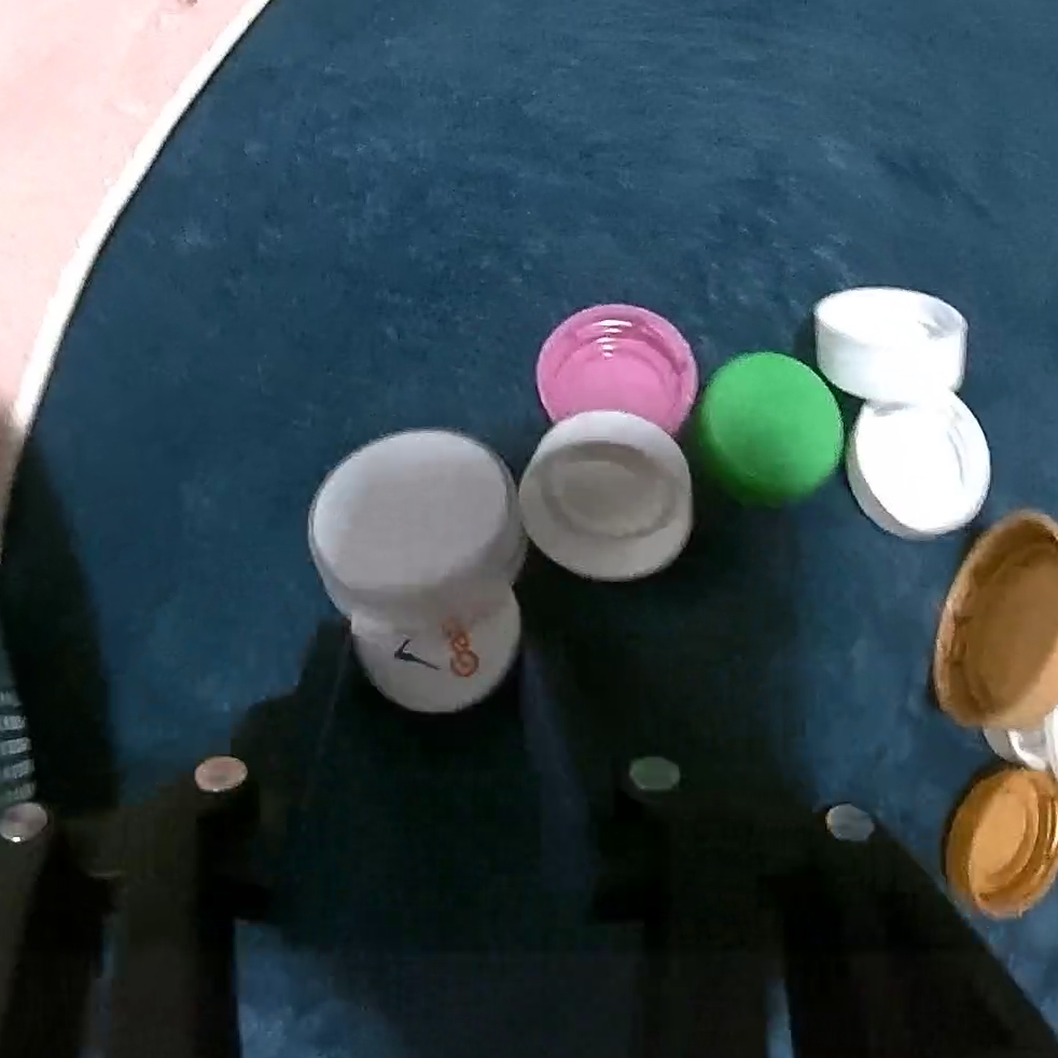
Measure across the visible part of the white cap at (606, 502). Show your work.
Real span ≈ 2.9 cm
Edges: (606, 411), (606, 580)
Span in the image = 580 − 411 = 169 px
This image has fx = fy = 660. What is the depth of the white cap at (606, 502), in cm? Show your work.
Distance from the camera = focal length × real span ÷ span in the image = 660 × 2.9 ÷ 169 = 11.3 cm
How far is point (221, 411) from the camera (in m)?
0.155
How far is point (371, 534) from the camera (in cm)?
10.0
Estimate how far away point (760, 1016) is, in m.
0.042
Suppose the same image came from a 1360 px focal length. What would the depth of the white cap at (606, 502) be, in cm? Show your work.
Distance from the camera = focal length × real span ÷ span in the image = 1360 × 2.9 ÷ 169 = 23.3 cm
